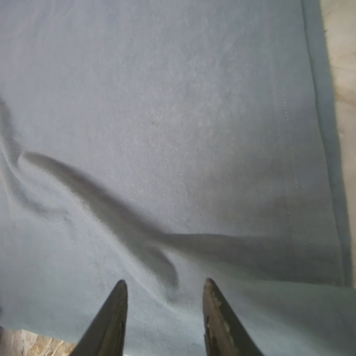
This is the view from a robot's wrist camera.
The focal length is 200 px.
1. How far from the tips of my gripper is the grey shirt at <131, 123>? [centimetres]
~13.0 centimetres.
